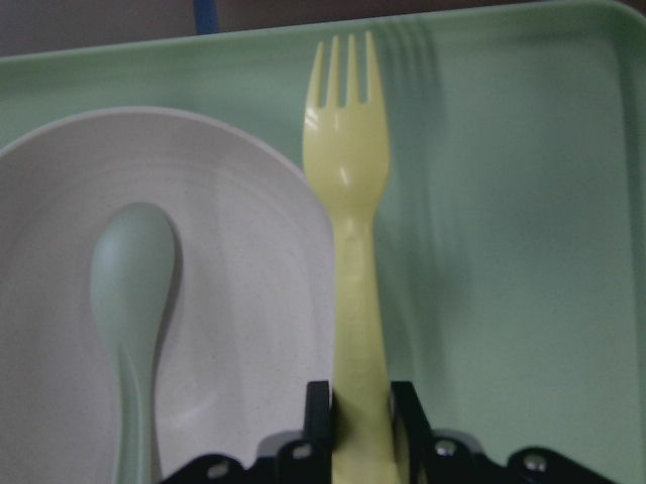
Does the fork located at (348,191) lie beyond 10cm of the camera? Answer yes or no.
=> Yes
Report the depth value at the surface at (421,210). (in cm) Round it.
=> Roughly 21cm from the viewpoint.
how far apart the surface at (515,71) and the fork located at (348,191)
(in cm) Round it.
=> Approximately 10cm.
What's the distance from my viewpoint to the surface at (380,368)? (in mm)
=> Roughly 149mm.
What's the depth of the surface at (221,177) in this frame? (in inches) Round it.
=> About 8in from the camera.
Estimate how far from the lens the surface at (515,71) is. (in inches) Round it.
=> About 8in from the camera.
